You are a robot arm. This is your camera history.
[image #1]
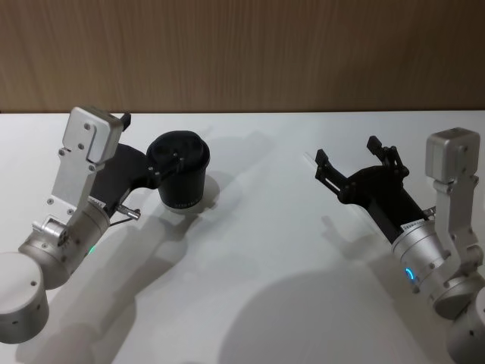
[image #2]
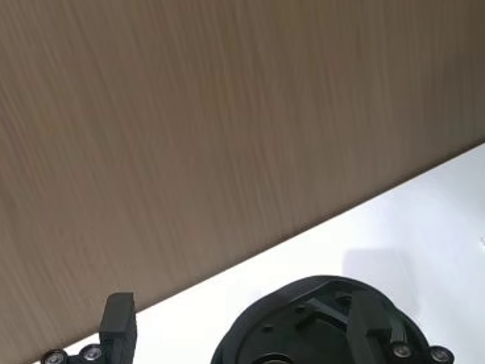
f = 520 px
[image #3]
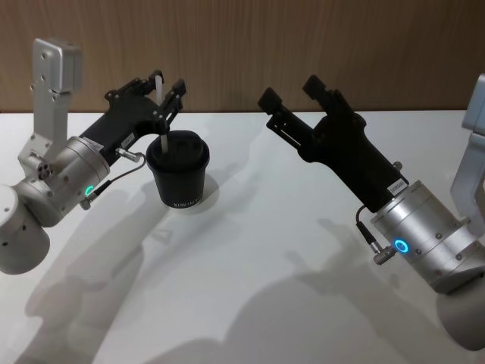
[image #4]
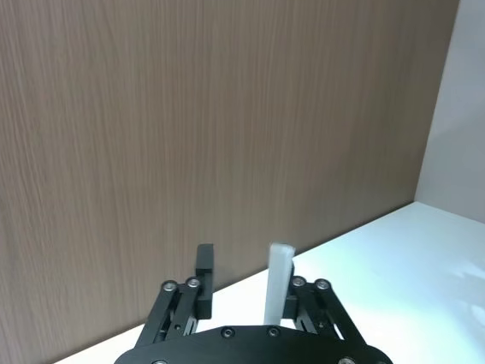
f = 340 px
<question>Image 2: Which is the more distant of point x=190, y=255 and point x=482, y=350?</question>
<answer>Point x=190, y=255.</answer>
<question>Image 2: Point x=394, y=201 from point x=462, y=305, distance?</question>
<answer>6.0 in.</answer>
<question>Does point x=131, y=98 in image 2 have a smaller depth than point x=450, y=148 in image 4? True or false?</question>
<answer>True.</answer>
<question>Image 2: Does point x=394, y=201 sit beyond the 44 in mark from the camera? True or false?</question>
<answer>False.</answer>
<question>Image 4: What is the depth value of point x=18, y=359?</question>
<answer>12.2 in.</answer>
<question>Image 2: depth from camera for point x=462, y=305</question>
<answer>13.8 in.</answer>
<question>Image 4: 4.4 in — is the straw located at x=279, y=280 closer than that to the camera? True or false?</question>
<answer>False.</answer>
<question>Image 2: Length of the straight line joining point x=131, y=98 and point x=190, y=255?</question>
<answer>5.6 in.</answer>
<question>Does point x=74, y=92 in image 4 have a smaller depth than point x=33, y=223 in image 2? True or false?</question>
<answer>True.</answer>
